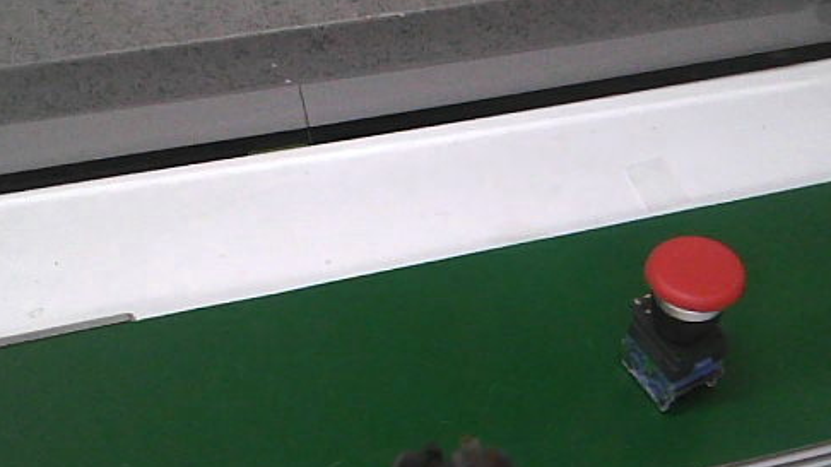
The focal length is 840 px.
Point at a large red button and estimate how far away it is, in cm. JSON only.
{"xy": [693, 271], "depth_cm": 33.0}
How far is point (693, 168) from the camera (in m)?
0.566
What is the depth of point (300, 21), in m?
0.526
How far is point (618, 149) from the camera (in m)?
0.581
